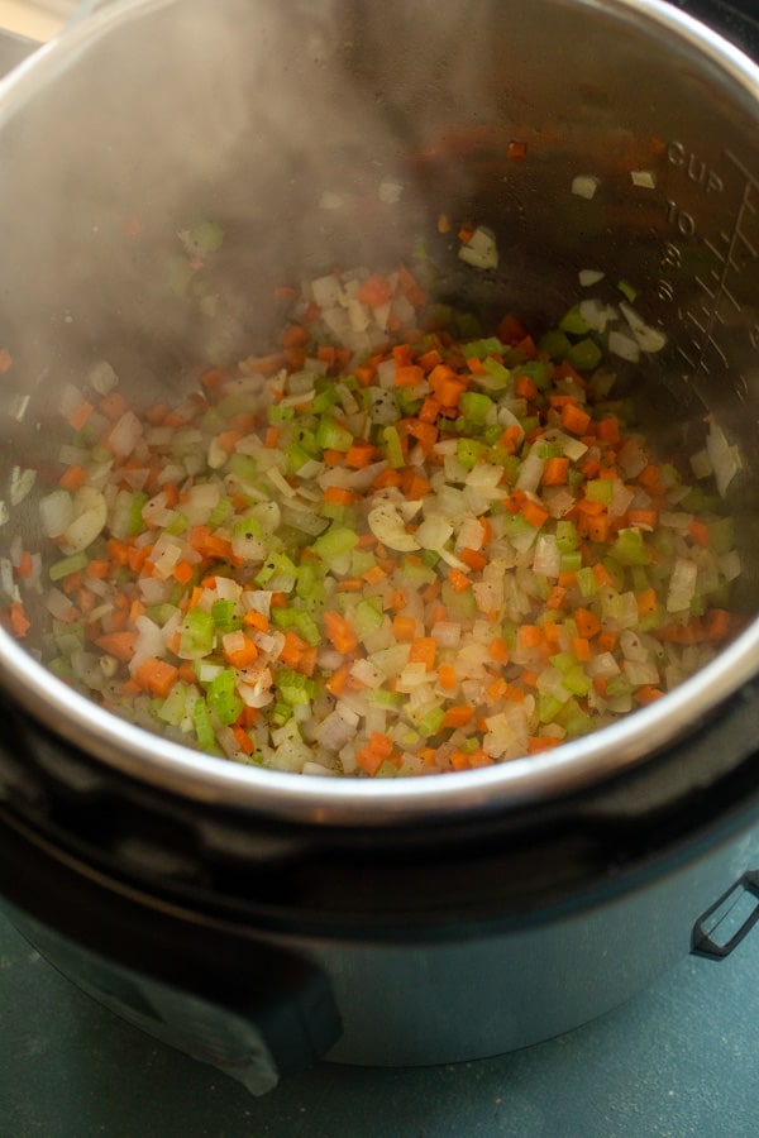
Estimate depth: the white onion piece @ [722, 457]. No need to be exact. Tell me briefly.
In camera coordinates, the white onion piece @ [722, 457] has a depth of 432mm.
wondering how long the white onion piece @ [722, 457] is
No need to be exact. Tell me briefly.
Measured along its longest side, the white onion piece @ [722, 457] is about 21mm.
